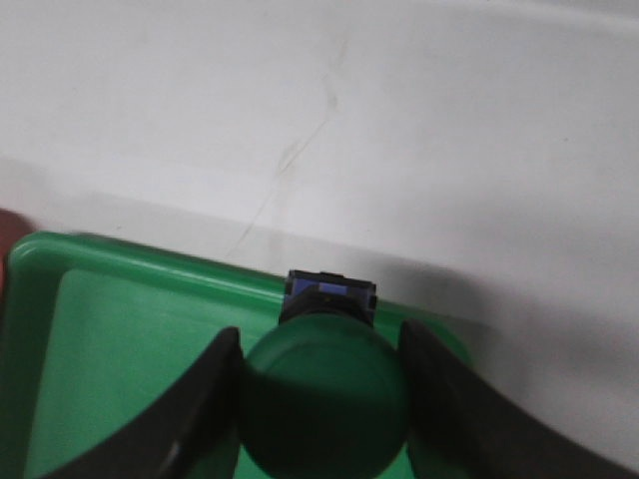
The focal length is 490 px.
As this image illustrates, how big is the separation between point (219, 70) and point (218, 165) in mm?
54

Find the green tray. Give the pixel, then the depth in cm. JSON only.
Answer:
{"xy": [151, 269], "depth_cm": 25.2}

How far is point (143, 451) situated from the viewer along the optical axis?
0.068 m

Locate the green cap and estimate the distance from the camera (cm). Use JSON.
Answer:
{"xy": [323, 399], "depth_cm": 9.3}

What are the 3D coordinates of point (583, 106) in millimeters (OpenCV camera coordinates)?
(137, -62, 254)

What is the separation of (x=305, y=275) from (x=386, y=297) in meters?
0.138

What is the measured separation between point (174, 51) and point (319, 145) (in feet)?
0.328

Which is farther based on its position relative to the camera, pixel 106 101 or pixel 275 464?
pixel 106 101

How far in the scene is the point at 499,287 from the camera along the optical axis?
257mm

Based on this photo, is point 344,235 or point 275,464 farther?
point 344,235

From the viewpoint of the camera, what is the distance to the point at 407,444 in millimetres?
107

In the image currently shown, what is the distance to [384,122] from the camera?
10.47 inches

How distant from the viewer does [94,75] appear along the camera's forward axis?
0.287 metres

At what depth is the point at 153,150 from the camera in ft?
0.923

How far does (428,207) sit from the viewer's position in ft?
0.858

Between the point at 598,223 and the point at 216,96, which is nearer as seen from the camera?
the point at 598,223

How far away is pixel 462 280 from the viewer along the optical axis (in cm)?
25.9

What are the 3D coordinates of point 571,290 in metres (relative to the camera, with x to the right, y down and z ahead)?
(0.131, 0.032, 0.254)

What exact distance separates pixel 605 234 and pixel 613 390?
0.260 feet
